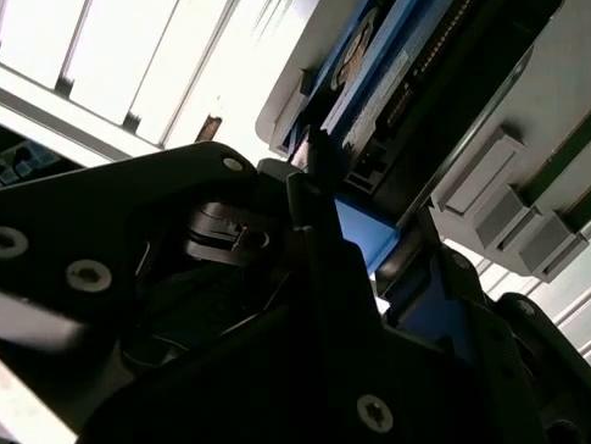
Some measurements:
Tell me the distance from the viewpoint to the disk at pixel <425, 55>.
Approximately 0.116 m.
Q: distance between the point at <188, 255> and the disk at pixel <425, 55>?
My estimate is 0.074 m.
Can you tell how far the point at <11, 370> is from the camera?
Around 0.066 m.
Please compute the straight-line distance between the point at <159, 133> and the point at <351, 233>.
I'd say 0.190 m.
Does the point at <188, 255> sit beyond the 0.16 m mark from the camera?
no
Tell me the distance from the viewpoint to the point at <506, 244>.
Roughly 0.274 m.
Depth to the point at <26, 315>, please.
Somewhere near 0.066 m.
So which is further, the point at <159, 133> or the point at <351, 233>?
It's the point at <159, 133>.
